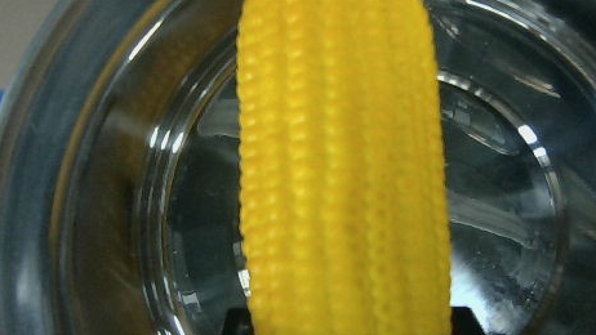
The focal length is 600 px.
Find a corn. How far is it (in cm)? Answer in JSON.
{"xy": [343, 222], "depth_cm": 13.6}
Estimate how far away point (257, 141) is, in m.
0.149
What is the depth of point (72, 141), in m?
0.172
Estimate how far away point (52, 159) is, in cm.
16.9
